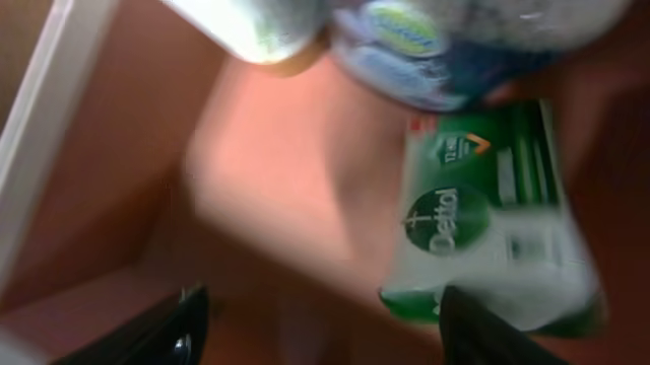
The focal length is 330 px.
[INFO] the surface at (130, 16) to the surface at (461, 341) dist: 141 millimeters
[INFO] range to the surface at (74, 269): 140 millimeters
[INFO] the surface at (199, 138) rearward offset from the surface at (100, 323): 53 millimeters
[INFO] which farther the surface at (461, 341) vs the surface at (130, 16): The surface at (130, 16)
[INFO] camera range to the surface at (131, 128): 138 millimeters
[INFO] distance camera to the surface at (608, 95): 157 millimeters
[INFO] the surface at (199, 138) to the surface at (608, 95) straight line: 210 millimeters
